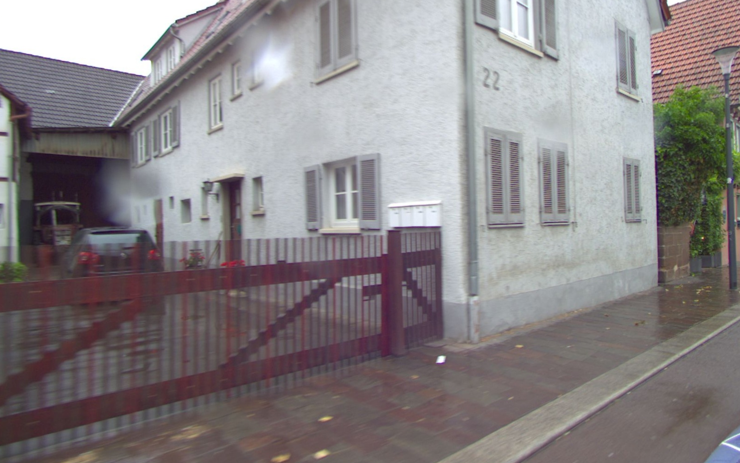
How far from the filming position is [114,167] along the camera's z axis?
21118mm

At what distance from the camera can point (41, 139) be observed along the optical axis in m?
16.6

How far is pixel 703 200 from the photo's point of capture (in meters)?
12.0

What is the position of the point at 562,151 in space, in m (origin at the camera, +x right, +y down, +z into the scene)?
(3.03, -1.21, 7.23)

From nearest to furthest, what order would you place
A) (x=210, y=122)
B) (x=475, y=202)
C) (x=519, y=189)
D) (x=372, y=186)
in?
(x=475, y=202), (x=519, y=189), (x=372, y=186), (x=210, y=122)

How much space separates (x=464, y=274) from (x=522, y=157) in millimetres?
1998

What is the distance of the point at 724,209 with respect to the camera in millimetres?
15248

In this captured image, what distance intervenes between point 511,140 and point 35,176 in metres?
20.7

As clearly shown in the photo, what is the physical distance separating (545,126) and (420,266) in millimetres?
3160

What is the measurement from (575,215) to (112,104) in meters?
24.2

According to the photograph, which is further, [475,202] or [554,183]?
[554,183]

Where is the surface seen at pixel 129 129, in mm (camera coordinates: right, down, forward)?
(-9705, -3977, 18385)

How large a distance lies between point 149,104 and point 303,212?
10.0 metres

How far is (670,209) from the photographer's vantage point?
1073 centimetres

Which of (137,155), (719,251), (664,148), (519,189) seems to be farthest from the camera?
(137,155)

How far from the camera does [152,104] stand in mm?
15817

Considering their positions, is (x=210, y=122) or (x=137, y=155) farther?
(x=137, y=155)

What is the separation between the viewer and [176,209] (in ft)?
45.7

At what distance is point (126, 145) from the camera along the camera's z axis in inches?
725

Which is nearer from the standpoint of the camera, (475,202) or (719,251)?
(475,202)

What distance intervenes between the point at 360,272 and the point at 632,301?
21.1ft

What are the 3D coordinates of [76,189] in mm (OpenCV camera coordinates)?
(-12972, -1817, 20212)

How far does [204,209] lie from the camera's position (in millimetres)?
12414
